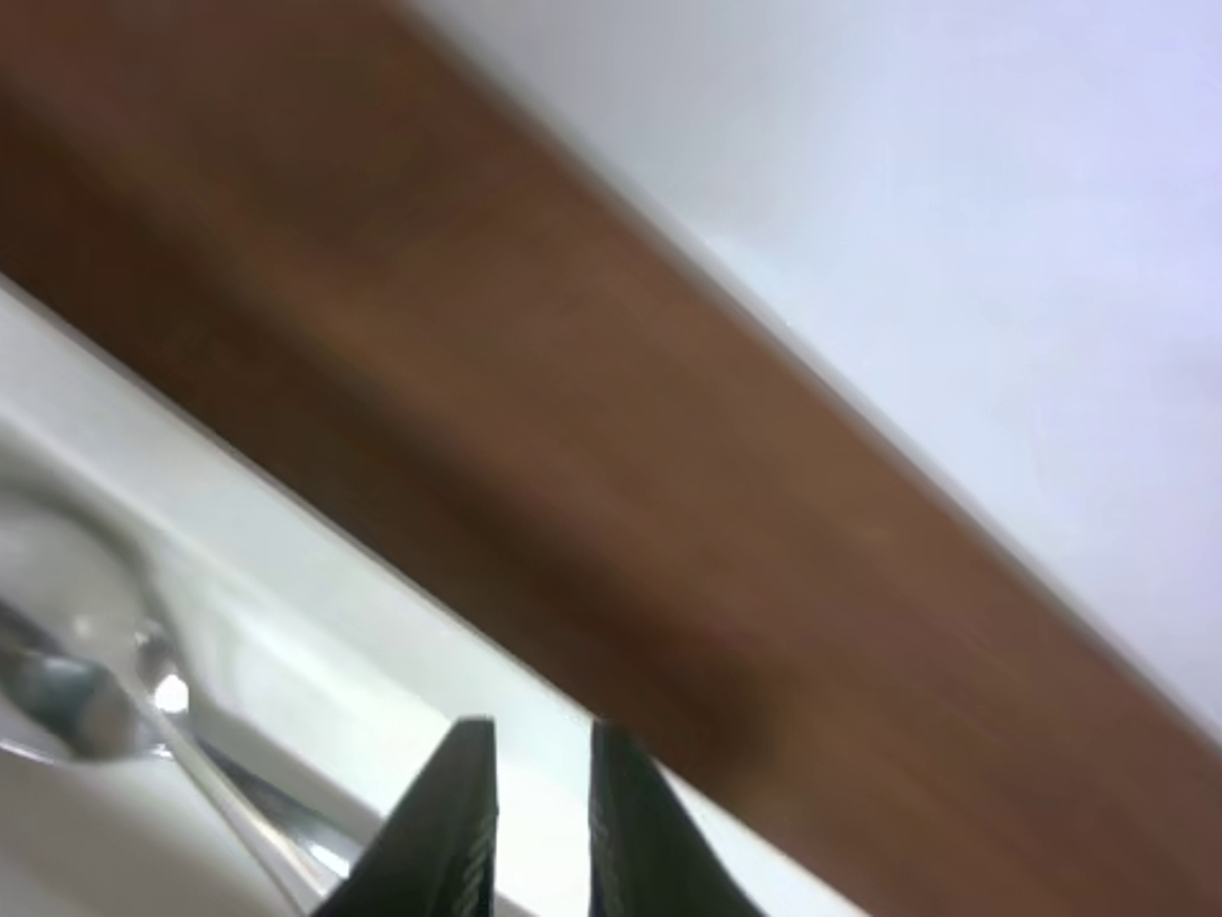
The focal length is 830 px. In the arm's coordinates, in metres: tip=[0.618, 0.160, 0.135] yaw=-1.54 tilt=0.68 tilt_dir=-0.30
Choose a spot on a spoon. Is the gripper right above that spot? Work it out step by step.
Spoon: pixel (24, 574)
Going straight down, the gripper lands at: (429, 696)
Offset right in the picture ≈ -0.092 m
Offset up in the picture ≈ 0.026 m
Picture right, in the arm's axes = (cos(yaw), sin(yaw)) = (cos(-1.54), sin(-1.54)) = (0.031, -1.000)
Picture up, in the arm's axes = (-sin(yaw), cos(yaw)) = (1.000, 0.031)
Move = offset right · picture right + offset up · picture up = -0.092 · (0.031, -1.000) + 0.026 · (1.000, 0.031) = (0.023, 0.093) m
Goal = tip + move = (0.618, 0.160) + (0.023, 0.093) = (0.641, 0.253) m
Length of the move = √(0.023² + 0.093²) = 0.096 m
Lined up (within 0.02 m)? 0.096 ≥ 0.02, so no
